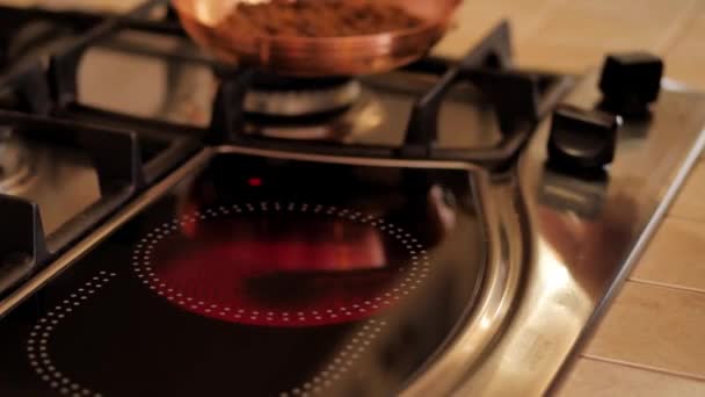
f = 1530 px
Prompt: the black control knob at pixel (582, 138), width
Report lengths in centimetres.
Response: 4.1 cm

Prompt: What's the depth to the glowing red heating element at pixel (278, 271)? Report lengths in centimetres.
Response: 83.5 cm

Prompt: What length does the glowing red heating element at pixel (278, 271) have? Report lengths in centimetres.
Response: 13.7 cm

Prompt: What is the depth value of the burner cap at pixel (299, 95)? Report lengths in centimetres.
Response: 100.3 cm

